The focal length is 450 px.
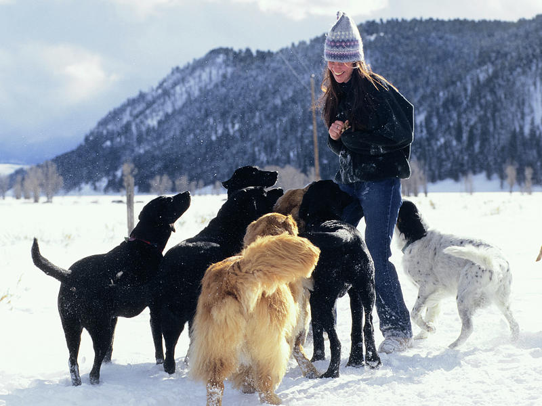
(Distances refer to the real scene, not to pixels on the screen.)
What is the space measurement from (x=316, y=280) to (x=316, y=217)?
0.56 m

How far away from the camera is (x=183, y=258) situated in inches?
119

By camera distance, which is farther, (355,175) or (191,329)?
(355,175)

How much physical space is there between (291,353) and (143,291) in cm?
107

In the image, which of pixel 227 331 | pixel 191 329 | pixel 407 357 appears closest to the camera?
pixel 227 331

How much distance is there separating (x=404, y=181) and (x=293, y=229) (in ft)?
218

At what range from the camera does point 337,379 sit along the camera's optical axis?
9.20ft

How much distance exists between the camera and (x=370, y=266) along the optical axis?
3082 millimetres

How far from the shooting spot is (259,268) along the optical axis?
2.25 m

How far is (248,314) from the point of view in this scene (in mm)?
2248

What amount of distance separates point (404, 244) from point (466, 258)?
2.26 ft

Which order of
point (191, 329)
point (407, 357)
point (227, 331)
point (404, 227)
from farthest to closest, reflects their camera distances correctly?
point (404, 227) > point (407, 357) > point (191, 329) > point (227, 331)

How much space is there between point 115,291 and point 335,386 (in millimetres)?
1491

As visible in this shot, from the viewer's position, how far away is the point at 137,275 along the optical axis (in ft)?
10.2

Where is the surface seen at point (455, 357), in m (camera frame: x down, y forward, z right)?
(1.09, 3.17, 1.30)

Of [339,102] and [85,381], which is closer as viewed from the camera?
[85,381]

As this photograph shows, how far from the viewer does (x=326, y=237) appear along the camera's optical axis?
9.23 ft

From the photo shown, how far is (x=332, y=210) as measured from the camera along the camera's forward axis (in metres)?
3.36

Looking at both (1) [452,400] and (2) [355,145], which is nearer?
(1) [452,400]

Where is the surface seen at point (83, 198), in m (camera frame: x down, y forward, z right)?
(-0.58, 60.29, -24.77)

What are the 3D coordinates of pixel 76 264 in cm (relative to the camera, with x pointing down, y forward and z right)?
(40, 294, -125)

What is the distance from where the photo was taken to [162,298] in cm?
300

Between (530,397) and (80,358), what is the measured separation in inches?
116
